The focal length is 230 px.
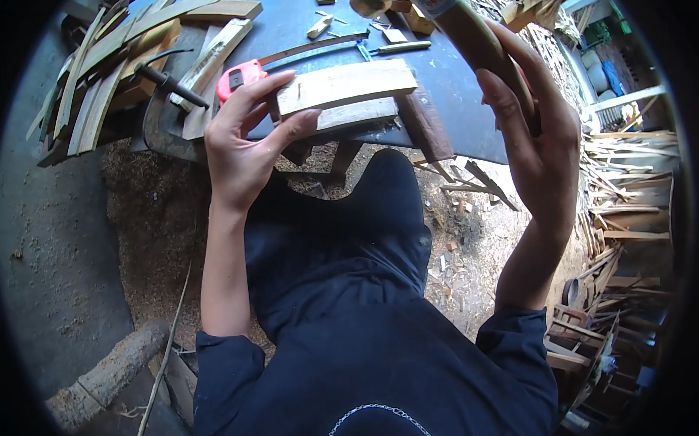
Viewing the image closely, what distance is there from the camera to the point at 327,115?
0.254m

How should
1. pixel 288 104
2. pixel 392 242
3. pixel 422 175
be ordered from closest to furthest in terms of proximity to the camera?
pixel 288 104, pixel 392 242, pixel 422 175

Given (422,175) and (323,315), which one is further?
(422,175)

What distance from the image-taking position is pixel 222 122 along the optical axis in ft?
0.525

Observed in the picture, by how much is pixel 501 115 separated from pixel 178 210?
1.108m

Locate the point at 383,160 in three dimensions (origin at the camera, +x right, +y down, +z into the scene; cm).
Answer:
(9.0, -15.1, 57.9)

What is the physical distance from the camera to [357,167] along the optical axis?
98.4 cm

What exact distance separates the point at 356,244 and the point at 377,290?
0.099m

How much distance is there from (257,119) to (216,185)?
3.44 inches

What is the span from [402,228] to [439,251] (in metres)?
0.723

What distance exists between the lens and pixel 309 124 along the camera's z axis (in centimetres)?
20.3

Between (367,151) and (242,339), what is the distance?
90.2 centimetres

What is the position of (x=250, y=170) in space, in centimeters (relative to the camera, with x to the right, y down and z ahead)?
(-9.1, -4.4, 19.2)

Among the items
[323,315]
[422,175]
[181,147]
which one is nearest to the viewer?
[181,147]

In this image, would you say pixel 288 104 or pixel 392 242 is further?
pixel 392 242

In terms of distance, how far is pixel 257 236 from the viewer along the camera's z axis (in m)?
0.412

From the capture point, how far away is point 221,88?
22.2 centimetres

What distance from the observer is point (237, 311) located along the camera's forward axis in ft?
0.882

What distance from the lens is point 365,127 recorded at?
0.279 metres

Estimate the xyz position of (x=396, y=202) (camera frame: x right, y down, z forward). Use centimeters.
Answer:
(10.6, -3.5, 51.2)

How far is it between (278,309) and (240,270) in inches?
6.16

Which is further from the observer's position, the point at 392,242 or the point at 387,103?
the point at 392,242

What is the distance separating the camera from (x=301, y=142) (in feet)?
1.826
